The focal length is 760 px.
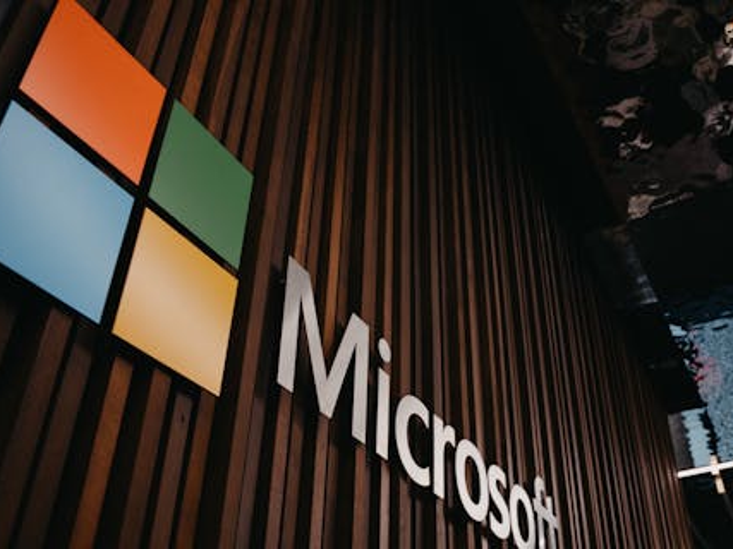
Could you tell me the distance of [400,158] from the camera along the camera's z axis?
2.80 metres

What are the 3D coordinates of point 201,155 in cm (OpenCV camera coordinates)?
(-35, -26, 165)

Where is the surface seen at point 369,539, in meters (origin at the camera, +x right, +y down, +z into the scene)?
(0.01, 0.67, 1.92)

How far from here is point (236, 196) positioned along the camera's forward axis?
1.73 m

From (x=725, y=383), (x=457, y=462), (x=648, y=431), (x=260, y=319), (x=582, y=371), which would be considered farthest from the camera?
(x=725, y=383)

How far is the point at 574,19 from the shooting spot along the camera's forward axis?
13.0ft

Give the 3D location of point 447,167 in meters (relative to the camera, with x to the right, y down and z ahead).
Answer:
(0.35, -0.46, 3.25)

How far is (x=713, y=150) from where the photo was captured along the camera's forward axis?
181 inches

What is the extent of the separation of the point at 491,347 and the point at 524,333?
569 mm

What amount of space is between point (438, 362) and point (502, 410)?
56 centimetres

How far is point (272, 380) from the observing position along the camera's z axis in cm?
171

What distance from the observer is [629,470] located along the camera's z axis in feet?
15.8

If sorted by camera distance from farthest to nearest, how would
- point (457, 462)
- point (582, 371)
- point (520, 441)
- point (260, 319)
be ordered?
1. point (582, 371)
2. point (520, 441)
3. point (457, 462)
4. point (260, 319)

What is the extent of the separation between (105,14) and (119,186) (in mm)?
379

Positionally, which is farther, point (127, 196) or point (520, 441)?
point (520, 441)

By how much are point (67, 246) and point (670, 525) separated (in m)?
5.45

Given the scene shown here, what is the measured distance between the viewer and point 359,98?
262 centimetres

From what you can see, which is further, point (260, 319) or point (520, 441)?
point (520, 441)

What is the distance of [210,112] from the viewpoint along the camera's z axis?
1751 mm

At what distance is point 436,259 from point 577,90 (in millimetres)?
2046

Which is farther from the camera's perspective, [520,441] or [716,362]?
[716,362]

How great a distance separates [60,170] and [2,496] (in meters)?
0.51

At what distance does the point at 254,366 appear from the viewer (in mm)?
1645
